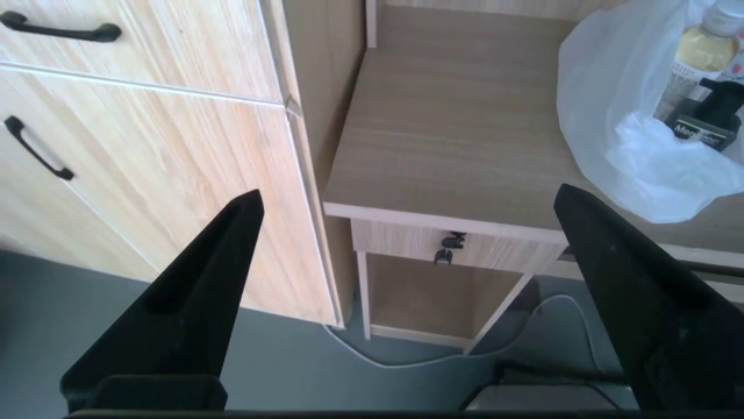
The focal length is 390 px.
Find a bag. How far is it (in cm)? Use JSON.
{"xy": [663, 175], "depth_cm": 39.7}
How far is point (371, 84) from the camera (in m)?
0.594
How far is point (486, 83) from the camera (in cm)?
60.0
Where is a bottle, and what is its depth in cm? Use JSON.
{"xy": [709, 42], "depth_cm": 41.5}
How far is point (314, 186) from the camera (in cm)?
53.3
